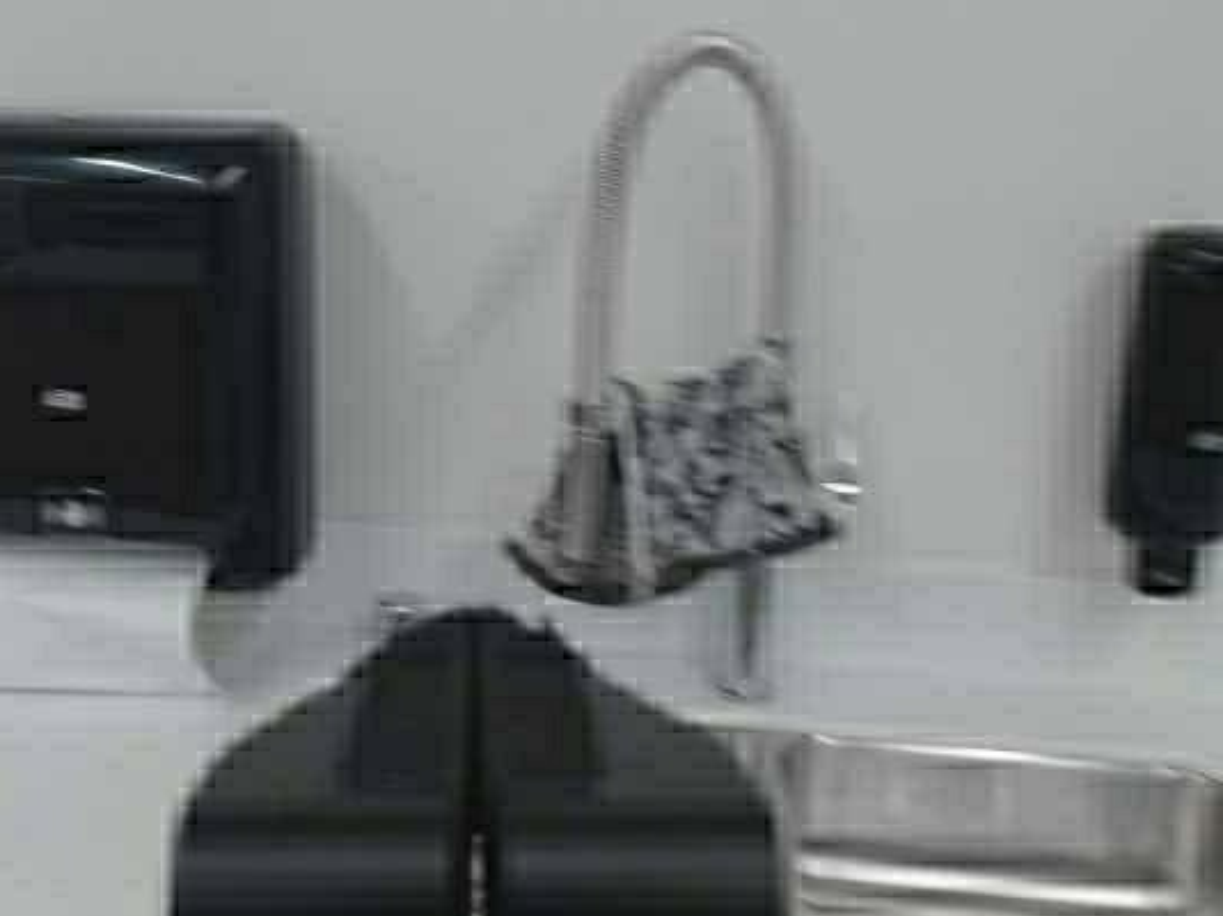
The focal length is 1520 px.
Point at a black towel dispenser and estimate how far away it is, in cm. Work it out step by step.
Position in the image: (101, 275)
Opposite edges: (93, 120), (93, 534)
Span in pixels = 534 − 120 = 414 px
Real span ≈ 29.2 cm
Depth = focal length × real span / span in pixels = 1520 × 29.2 / 414 = 107.2 cm
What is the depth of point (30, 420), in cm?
107.9
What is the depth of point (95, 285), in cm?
104.4
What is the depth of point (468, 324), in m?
1.196
